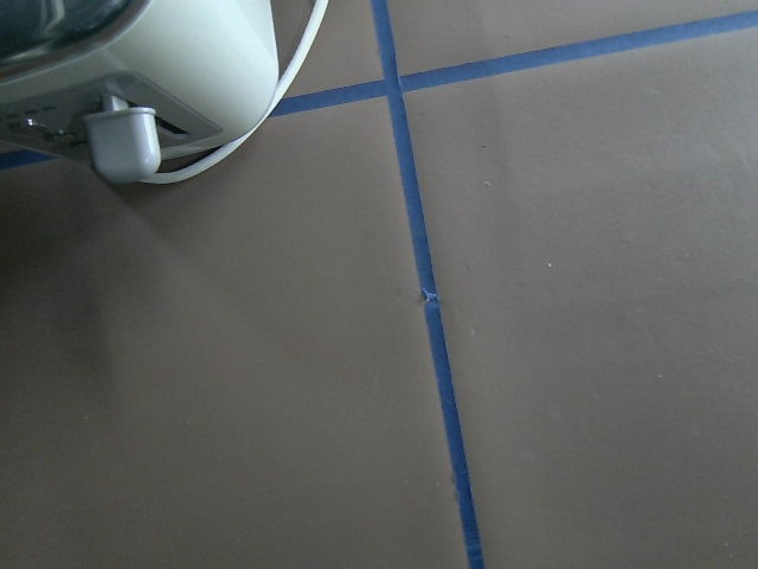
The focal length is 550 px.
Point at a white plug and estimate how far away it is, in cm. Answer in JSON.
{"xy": [122, 135], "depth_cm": 21.0}
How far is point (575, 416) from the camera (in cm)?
34.8
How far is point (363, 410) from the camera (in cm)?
35.3
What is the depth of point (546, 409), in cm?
34.9
